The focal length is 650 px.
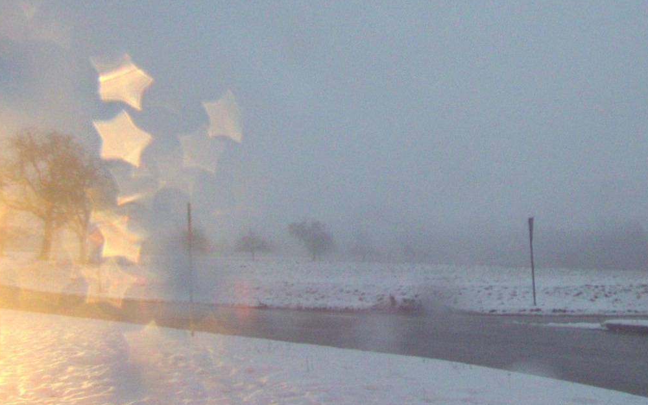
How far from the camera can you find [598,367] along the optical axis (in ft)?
26.6

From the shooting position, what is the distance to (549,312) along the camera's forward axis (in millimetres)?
18620

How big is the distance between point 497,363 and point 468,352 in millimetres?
1173

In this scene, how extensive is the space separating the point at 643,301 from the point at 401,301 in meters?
9.01

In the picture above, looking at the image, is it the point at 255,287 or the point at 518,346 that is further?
the point at 255,287

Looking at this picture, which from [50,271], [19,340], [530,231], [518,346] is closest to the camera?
[518,346]

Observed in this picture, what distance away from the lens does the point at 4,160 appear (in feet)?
168

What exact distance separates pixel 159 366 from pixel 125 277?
27.6 meters

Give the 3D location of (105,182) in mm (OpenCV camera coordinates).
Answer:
(-13936, -1181, 44969)

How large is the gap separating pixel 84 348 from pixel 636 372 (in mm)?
7884

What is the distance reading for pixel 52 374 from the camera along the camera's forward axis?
800 cm

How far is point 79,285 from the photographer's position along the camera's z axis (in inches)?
1406

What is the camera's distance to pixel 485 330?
42.0 feet

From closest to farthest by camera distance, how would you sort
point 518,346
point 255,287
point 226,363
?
point 226,363
point 518,346
point 255,287

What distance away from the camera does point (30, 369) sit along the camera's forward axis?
334 inches

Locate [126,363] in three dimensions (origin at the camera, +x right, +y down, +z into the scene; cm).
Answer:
(-240, 195, 833)

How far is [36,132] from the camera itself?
5231 centimetres

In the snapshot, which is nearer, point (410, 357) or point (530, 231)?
point (410, 357)

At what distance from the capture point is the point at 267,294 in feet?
85.7

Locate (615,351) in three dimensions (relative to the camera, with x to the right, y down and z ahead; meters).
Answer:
(4.59, 2.27, 9.53)

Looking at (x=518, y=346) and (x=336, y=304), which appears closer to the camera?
(x=518, y=346)

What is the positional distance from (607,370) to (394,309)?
11805mm

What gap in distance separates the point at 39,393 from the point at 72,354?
1616 mm
